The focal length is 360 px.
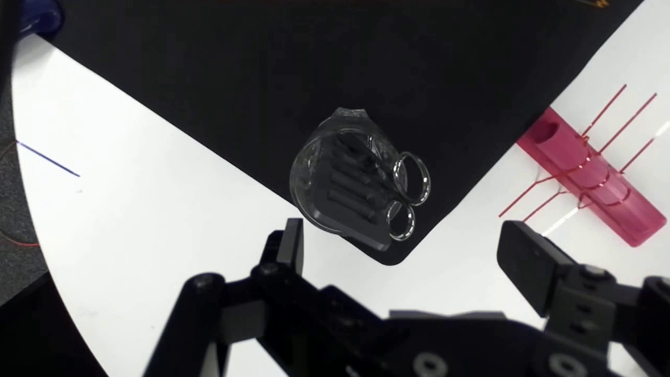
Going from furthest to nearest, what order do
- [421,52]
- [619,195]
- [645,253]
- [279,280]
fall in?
[645,253]
[619,195]
[421,52]
[279,280]

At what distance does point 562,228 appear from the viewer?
39.5 cm

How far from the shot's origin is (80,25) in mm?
316

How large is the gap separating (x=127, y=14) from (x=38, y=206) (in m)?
0.23

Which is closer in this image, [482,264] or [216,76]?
[216,76]

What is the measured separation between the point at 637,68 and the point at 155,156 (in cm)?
46.9

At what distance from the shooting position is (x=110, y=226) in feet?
1.26

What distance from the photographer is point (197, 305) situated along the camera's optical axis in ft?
0.32

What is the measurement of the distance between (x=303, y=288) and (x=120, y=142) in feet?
1.09

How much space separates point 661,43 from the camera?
1.091 feet

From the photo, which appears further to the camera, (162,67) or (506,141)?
(506,141)

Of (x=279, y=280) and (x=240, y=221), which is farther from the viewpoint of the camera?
(x=240, y=221)

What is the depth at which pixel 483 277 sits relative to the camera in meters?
0.41

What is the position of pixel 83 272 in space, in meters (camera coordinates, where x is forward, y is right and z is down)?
(0.405, -0.286, 0.095)

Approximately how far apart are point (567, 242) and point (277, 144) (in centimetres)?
33.4

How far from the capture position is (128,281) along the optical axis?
41.0cm

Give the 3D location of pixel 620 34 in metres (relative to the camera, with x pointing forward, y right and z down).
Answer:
(0.329, 0.257, -0.139)

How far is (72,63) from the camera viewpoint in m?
0.33

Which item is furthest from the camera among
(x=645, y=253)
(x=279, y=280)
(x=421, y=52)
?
(x=645, y=253)

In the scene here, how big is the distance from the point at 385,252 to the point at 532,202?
16.4 centimetres

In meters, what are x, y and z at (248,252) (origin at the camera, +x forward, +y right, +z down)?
(0.398, -0.096, 0.071)

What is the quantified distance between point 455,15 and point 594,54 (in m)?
0.14

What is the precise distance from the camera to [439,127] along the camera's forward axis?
353 millimetres
